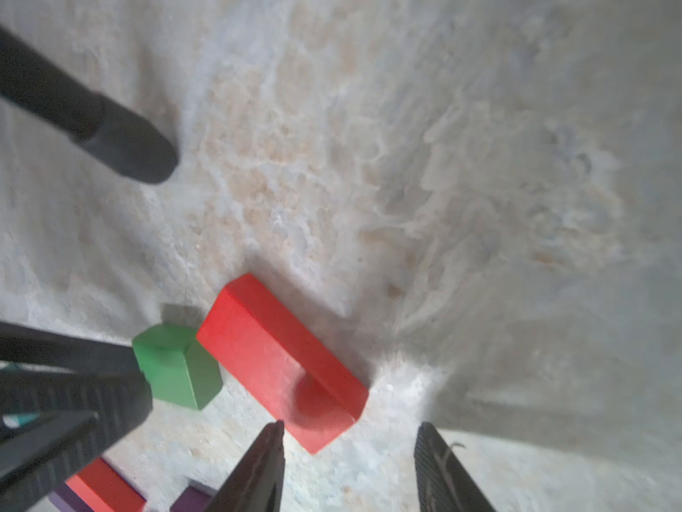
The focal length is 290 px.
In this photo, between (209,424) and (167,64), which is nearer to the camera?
(167,64)

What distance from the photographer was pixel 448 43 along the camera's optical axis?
69 mm

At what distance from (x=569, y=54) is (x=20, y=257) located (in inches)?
10.43

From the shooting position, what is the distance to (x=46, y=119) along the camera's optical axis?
2.92 inches

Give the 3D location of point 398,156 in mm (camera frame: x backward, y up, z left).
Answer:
(-81, 25, -16)

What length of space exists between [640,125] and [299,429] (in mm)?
123

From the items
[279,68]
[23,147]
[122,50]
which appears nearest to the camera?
[279,68]

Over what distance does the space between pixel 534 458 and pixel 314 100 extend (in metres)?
0.12

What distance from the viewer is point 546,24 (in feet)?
0.20

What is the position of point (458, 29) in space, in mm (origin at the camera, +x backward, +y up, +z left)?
(-68, 49, -28)

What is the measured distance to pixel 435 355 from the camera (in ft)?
0.30

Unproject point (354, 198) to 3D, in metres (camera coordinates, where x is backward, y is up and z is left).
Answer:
(-0.089, 0.016, -0.004)

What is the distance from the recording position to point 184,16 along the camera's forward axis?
9.4cm

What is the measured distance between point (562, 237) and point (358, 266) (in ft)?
0.18

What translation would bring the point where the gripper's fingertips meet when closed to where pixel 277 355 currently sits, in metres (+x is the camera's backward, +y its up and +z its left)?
(-0.003, 0.023, 0.024)

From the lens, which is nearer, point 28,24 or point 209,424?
point 28,24

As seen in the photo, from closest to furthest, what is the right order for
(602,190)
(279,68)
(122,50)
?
(602,190) → (279,68) → (122,50)

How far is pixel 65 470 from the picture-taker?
0.299 ft

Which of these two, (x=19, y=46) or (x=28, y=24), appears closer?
(x=19, y=46)

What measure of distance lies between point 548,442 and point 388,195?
0.286 ft

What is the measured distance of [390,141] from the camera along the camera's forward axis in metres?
0.08

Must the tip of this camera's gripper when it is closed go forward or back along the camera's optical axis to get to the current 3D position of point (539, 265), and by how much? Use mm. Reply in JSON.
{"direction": "back", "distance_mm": 19}

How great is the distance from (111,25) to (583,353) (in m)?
0.18

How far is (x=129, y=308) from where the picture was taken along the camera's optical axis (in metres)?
0.15

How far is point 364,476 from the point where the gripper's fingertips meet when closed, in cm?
4.4

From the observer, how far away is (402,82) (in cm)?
7.5

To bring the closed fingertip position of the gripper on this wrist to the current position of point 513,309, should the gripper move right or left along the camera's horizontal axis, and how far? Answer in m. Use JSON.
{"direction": "right", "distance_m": 0.046}
